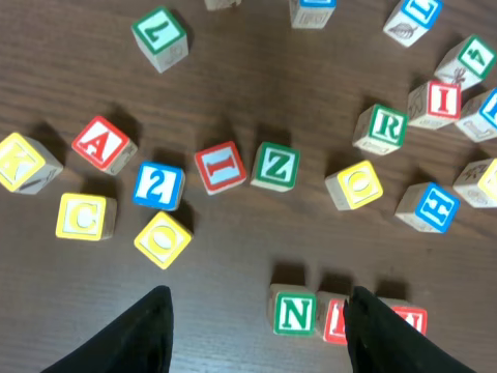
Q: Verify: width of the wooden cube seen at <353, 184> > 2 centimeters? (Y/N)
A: Y
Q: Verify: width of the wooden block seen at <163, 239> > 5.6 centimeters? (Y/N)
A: N
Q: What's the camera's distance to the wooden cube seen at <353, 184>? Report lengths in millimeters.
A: about 256 millimeters
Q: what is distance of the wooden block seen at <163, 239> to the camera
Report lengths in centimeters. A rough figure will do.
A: about 23 centimeters
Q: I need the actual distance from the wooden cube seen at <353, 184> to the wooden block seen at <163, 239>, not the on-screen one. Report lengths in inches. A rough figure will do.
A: about 6 inches
